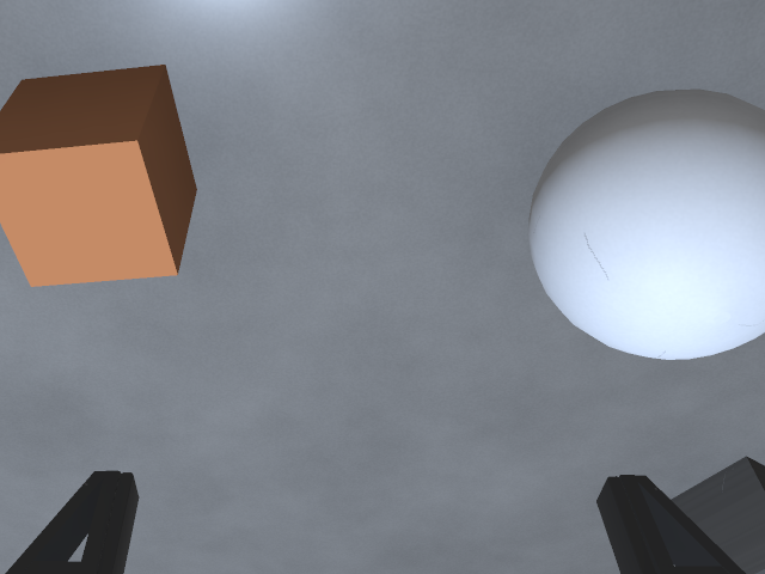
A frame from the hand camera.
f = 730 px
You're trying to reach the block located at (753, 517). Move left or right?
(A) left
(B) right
B
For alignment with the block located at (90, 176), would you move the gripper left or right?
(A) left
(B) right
A
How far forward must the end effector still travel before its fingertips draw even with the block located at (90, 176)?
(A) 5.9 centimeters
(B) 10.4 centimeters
A
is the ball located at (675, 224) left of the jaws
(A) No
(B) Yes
A
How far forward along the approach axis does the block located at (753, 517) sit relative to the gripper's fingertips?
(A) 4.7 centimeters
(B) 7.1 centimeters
B
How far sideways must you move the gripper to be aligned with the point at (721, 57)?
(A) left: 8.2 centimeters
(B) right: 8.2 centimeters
B
